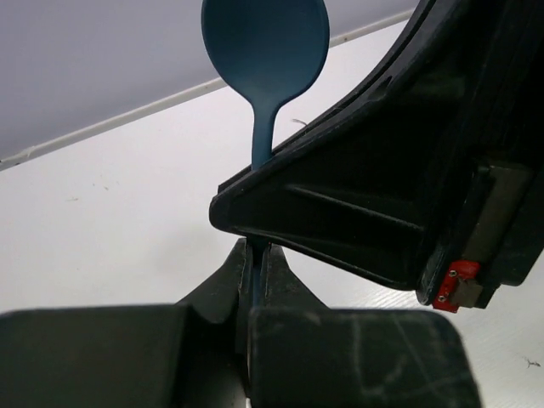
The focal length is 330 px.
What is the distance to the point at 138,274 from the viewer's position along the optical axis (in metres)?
0.455

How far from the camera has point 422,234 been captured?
0.349ft

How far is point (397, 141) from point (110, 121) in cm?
67.8

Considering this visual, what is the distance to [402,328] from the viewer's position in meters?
0.032

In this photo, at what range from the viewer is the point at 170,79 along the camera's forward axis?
65.6 cm

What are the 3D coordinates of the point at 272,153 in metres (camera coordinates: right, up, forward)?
(-0.001, 0.022, 0.130)

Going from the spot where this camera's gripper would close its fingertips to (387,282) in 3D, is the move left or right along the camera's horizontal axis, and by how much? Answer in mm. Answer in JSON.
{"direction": "right", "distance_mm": 46}

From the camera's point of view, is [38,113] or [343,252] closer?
[343,252]

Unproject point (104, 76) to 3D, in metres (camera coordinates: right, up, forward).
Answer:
(-0.308, 0.239, 0.597)

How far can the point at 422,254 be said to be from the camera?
0.110m

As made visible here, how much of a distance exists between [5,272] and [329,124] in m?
0.559

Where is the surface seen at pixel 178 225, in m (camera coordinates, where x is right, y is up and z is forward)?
(-0.141, -0.025, 0.493)

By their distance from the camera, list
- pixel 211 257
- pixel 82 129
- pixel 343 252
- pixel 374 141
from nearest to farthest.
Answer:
pixel 374 141, pixel 343 252, pixel 211 257, pixel 82 129

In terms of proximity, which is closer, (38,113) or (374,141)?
(374,141)

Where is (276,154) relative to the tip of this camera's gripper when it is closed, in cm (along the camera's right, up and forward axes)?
(0.7, 3.7, -2.4)

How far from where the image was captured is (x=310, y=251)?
0.126 m

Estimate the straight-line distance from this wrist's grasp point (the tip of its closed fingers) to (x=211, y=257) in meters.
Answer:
0.326

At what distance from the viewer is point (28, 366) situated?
0.030m

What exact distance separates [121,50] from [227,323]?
65.1 cm

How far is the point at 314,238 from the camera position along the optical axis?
0.126 m

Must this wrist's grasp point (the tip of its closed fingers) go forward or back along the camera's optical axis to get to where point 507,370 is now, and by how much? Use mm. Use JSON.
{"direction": "forward", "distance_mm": 208}

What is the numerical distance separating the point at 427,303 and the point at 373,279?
0.063 feet

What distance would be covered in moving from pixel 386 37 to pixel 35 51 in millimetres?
654

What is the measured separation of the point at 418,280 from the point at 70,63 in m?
0.651

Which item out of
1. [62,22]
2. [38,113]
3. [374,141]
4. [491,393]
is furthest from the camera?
[38,113]

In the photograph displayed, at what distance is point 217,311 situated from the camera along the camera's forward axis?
0.233ft

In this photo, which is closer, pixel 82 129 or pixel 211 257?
pixel 211 257
